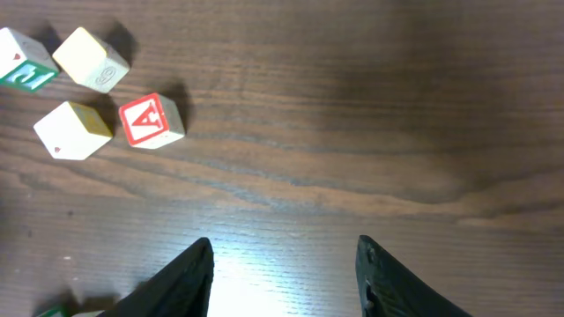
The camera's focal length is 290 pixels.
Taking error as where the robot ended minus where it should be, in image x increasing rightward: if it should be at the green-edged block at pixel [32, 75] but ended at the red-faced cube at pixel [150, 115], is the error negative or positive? positive
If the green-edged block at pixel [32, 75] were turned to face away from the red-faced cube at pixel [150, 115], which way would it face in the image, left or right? left
